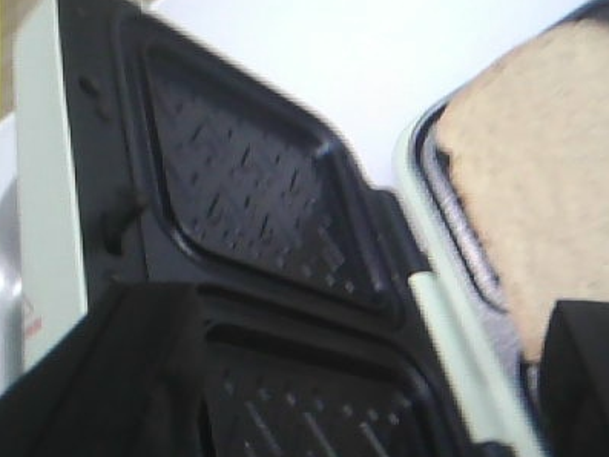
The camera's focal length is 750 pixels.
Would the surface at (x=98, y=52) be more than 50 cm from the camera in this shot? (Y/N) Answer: N
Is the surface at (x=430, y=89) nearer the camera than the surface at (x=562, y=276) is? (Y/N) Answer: N
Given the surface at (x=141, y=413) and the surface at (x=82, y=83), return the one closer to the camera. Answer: Going with the surface at (x=141, y=413).
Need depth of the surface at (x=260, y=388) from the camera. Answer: I'd estimate 21.9 cm.
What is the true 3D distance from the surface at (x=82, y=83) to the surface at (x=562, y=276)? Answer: 18.9 cm or so.
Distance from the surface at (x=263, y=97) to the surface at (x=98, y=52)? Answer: It's about 8.8 cm.
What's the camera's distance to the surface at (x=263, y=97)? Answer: It's roughly 32.3 cm from the lens.
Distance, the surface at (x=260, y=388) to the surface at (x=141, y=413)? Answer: Looks like 13.6 cm.
